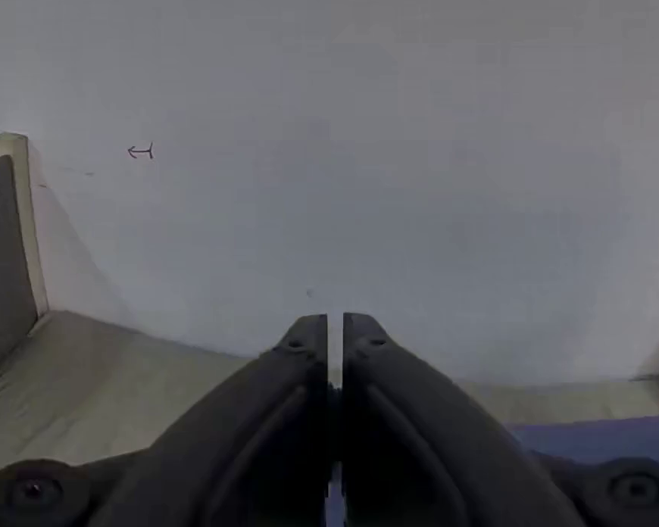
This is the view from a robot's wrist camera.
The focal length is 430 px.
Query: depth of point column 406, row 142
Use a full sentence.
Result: Relative to the camera, point column 406, row 142 sits at a depth of 63.6 cm.
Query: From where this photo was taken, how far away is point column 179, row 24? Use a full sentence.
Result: The range from the camera to point column 179, row 24 is 55.7 cm.
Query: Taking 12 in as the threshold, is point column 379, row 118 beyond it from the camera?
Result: yes
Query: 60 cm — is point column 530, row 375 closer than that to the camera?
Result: no
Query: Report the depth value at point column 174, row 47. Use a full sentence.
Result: The z-distance from the camera to point column 174, row 47 is 57.5 cm.
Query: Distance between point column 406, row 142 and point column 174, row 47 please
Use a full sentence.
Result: The segment joining point column 406, row 142 and point column 174, row 47 has a length of 39.5 cm.
